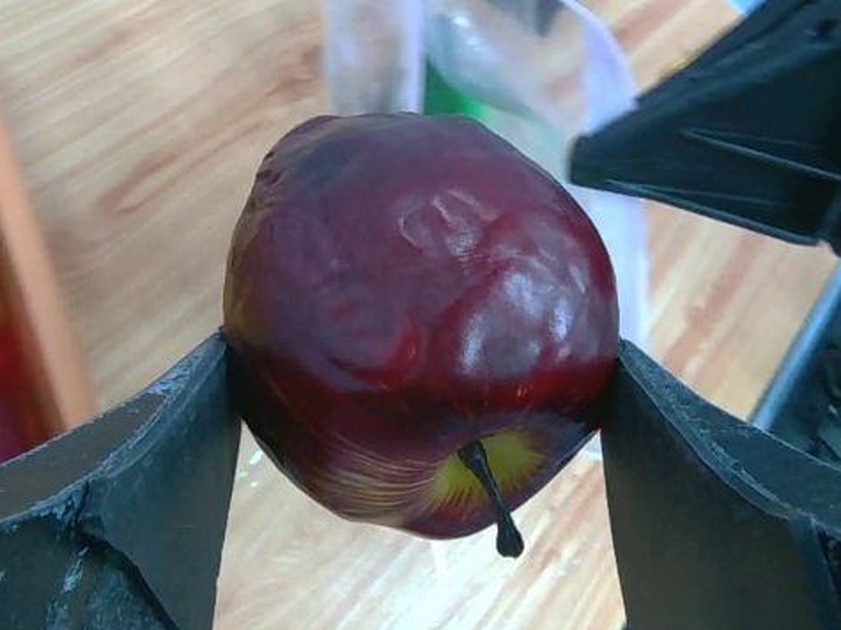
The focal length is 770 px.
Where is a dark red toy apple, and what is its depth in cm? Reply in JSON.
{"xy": [422, 289], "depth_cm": 11.5}
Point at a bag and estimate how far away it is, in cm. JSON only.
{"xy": [459, 38], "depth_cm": 23.9}
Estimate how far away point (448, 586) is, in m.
0.40
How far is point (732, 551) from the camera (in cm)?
8.1
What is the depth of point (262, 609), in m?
0.36
